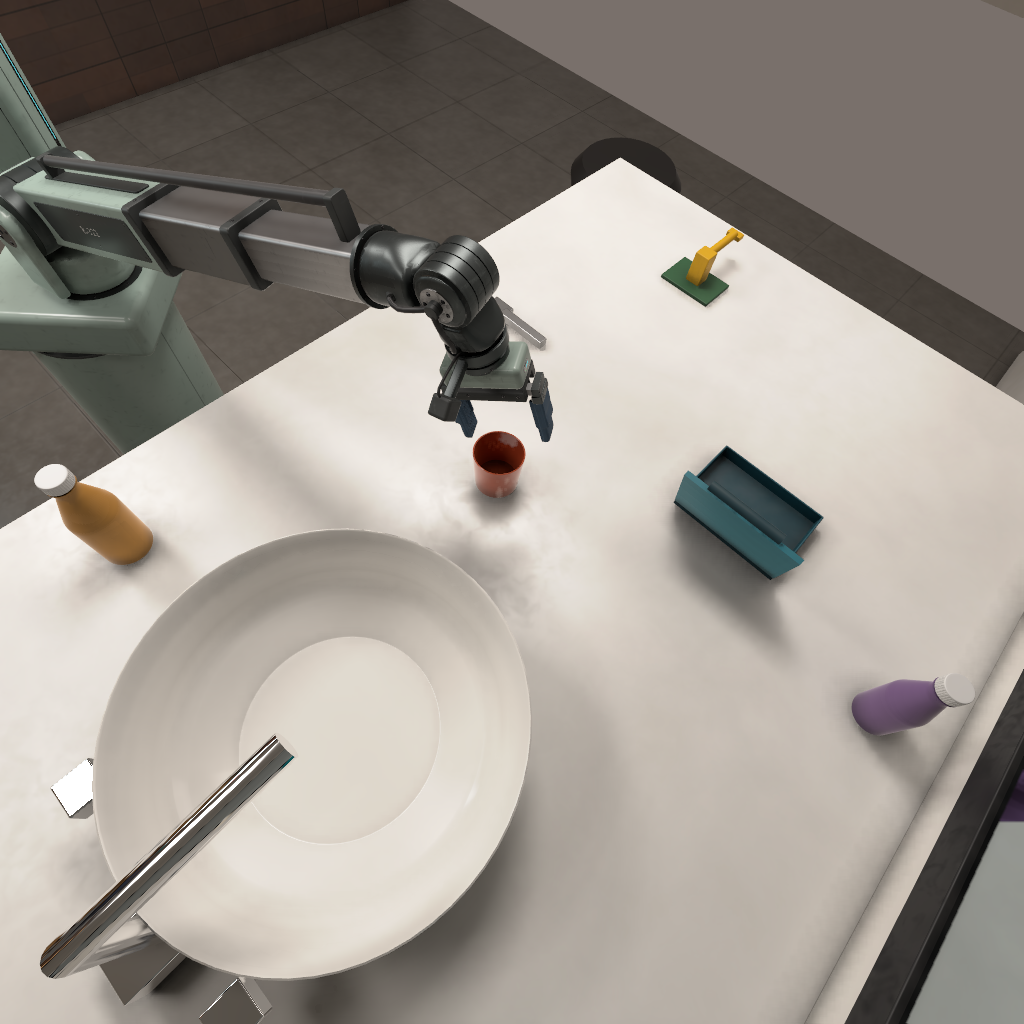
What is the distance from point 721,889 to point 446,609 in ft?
1.485

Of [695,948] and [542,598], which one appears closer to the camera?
[695,948]

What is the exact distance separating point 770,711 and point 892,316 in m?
2.368

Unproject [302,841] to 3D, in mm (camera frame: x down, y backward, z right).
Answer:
(368, -661, -234)

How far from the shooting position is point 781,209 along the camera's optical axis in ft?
9.078

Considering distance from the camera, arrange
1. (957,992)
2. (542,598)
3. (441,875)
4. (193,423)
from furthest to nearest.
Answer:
(193,423)
(542,598)
(441,875)
(957,992)

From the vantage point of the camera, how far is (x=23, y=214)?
892mm

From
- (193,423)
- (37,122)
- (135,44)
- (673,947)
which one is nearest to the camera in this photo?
(673,947)

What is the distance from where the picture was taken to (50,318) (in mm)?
1012

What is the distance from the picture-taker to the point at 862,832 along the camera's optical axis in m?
0.716

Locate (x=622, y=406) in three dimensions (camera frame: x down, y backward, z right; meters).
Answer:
(-0.179, -1.001, 0.187)

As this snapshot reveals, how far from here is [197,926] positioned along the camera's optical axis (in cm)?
54.9

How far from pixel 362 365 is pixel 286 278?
0.315m

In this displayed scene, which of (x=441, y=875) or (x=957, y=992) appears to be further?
(x=441, y=875)

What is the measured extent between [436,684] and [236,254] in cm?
56.8

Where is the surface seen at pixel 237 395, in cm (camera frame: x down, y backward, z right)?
(-18.7, -95.0, -44.1)

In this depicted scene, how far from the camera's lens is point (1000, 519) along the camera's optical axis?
951 millimetres

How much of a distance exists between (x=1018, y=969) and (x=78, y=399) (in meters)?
1.583

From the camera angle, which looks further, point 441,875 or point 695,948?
point 695,948

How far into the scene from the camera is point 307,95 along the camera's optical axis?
2908 mm

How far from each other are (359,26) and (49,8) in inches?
58.84

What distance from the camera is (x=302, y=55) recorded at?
307.8cm

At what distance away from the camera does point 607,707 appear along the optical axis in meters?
0.763
